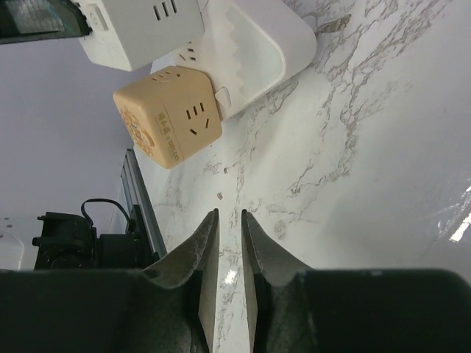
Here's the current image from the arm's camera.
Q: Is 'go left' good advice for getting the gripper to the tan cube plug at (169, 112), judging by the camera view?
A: yes
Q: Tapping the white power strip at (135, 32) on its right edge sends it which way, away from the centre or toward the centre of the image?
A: away from the centre
